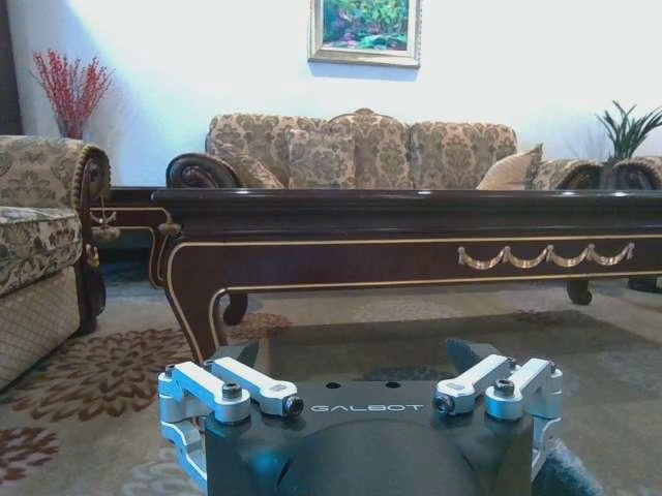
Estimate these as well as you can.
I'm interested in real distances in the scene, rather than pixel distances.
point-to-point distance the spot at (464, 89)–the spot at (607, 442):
272 centimeters.
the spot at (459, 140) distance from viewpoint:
272 centimeters.
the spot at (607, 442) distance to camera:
84 centimeters.
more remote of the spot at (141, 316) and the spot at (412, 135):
The spot at (412, 135).
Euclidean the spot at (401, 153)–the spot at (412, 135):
15 centimeters.
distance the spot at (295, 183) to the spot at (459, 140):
117 centimeters.
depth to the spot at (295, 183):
238 centimeters.
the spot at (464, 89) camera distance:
300 centimeters.
